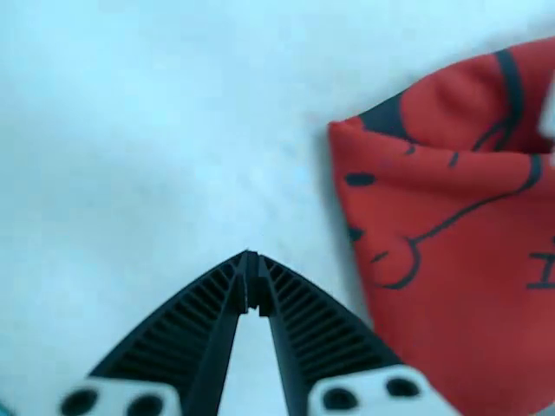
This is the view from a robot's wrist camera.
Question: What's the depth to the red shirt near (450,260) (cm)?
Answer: 16.6 cm from the camera.

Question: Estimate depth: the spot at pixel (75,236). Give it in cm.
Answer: Approximately 17.0 cm.

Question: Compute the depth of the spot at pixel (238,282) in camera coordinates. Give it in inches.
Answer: The depth is 4.6 in.

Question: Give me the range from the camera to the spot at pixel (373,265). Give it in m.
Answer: It's 0.163 m away.

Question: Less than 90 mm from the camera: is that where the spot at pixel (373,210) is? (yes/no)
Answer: no

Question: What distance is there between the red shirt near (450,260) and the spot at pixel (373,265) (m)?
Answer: Around 0.033 m.

